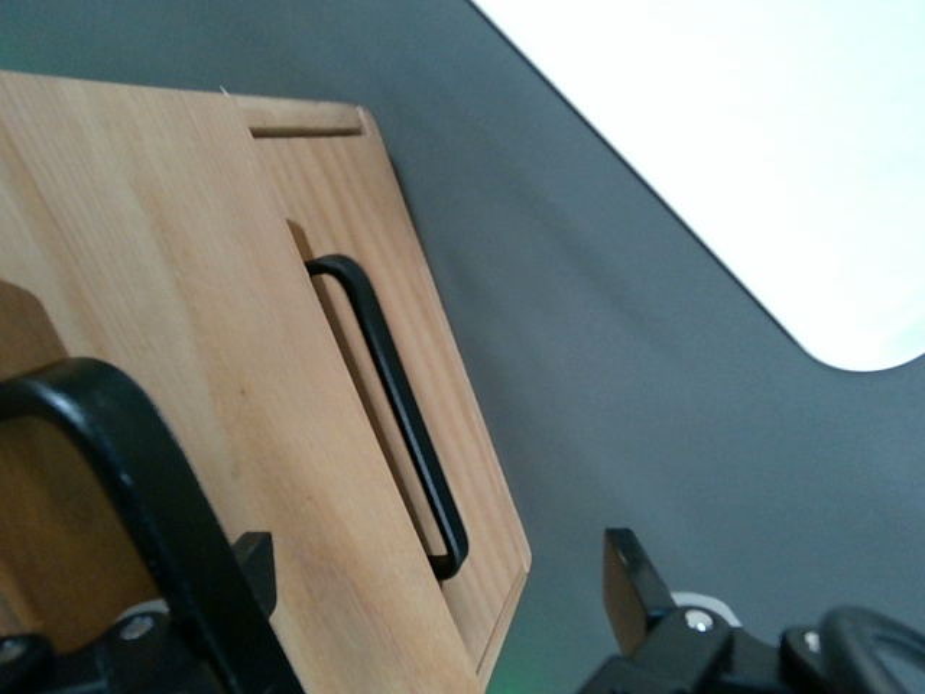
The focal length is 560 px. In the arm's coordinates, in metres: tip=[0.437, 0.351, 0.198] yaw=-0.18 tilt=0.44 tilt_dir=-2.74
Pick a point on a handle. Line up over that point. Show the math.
Handle: pixel (341, 268)
Going straight down, the gripper lands at: (581, 315)
Error right in the image ≈ -0.080 m
Error up in the image ≈ 0.054 m
Image right, in the arm's axes = (cos(yaw), sin(yaw)) = (cos(-0.18), sin(-0.18)) = (0.984, -0.179)
Image up, in the arm's axes = (-sin(yaw), cos(yaw)) = (0.179, 0.984)
Move = error right × image right + error up × image up = -0.080 × (0.984, -0.179) + 0.054 × (0.179, 0.984) = (-0.069, 0.067) m
Goal = tip + move = (0.437, 0.351) + (-0.069, 0.067) = (0.368, 0.418) m
Distance to move = √((-0.069)² + 0.067²) = 0.096 m
Lined up before the move (within 0.02 m)? 0.096 ≥ 0.02, so no
